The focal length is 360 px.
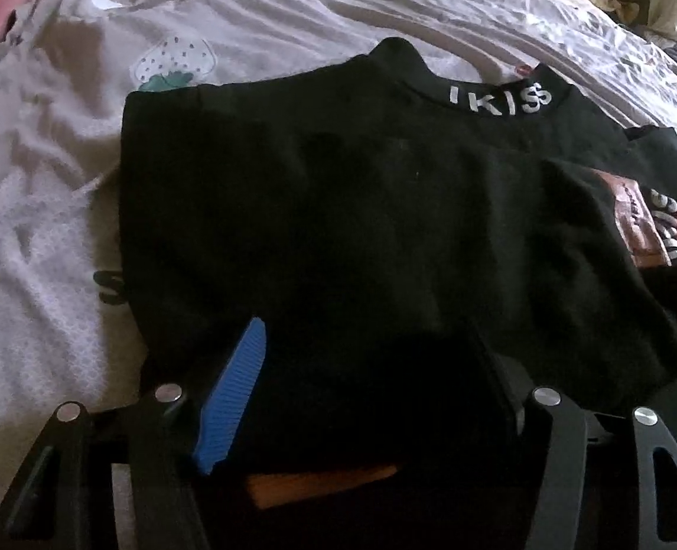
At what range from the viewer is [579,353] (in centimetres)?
11.2

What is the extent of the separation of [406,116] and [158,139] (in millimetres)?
121

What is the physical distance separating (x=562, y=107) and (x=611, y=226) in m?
0.116

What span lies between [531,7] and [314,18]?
353 millimetres

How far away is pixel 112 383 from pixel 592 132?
0.305m

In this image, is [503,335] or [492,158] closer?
[503,335]

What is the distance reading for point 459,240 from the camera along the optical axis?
0.429 feet

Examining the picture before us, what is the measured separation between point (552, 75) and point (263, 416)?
28.4cm

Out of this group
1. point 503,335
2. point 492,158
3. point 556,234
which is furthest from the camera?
point 492,158

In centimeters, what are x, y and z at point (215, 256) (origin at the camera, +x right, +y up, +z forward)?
(-4.1, 0.6, 11.6)

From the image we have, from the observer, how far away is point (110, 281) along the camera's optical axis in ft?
0.416

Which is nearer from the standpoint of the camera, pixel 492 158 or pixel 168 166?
pixel 168 166

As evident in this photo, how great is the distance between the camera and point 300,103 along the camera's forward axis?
0.527 feet

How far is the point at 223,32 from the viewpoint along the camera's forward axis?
218 millimetres

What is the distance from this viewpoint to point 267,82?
0.551ft

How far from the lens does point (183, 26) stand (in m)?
0.211

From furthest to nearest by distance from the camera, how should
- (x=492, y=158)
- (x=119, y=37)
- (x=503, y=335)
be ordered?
(x=119, y=37) → (x=492, y=158) → (x=503, y=335)

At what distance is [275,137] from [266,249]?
0.176 feet

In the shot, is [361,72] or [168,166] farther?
[361,72]

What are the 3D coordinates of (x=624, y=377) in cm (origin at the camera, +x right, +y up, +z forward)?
(10.9, -4.4, 10.5)

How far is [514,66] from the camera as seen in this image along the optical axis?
0.253 metres

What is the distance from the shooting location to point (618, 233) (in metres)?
0.139

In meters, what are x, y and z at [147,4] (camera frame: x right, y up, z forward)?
(-0.194, 0.256, 0.246)
